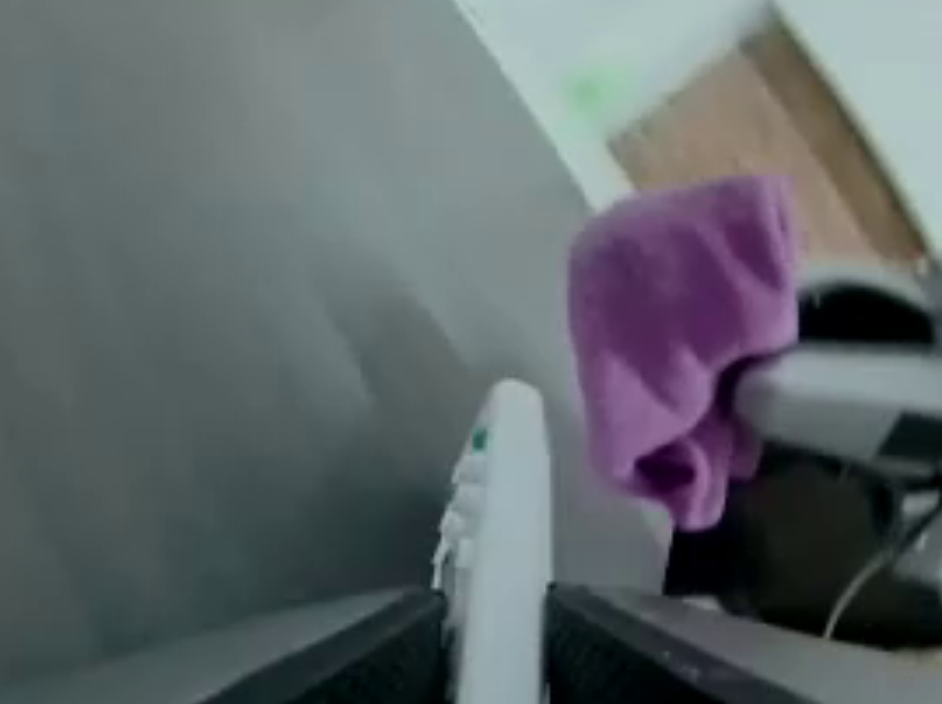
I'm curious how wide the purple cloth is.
5.8 centimeters
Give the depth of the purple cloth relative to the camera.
13.4 centimeters
